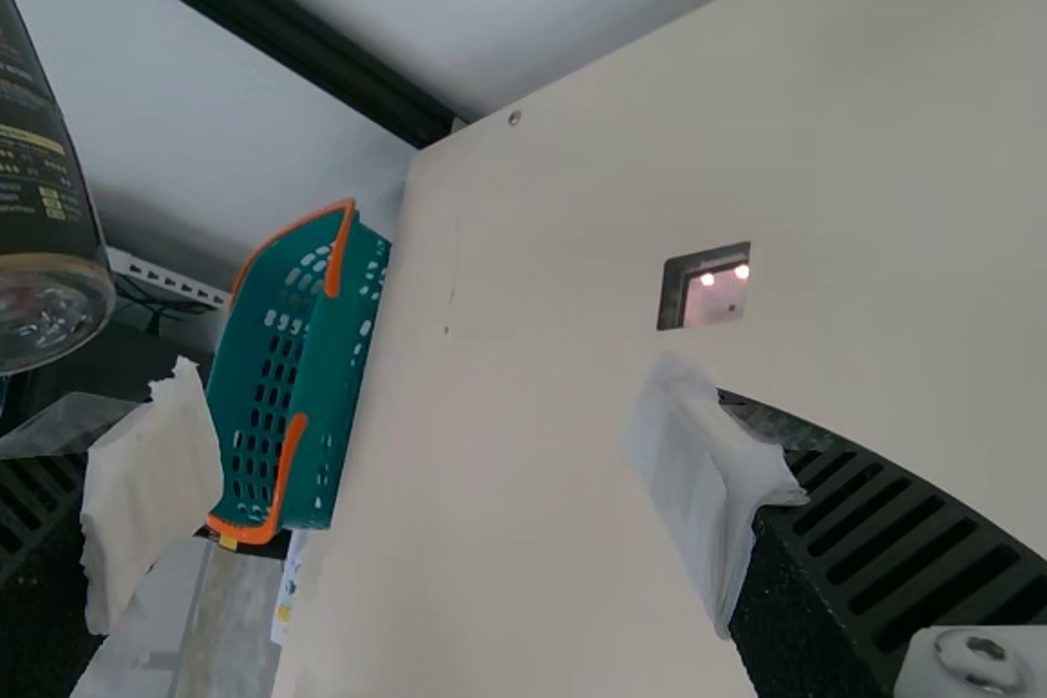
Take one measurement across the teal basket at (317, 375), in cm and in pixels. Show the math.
True size ≈ 39.0 cm
Edge pixels: (249, 544), (323, 210)
Size in pixels = √((323 - 249)² + (544 - 210)²) = 342 px
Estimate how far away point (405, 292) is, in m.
0.720
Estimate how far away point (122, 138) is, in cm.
100.0
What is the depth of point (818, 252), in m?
0.393
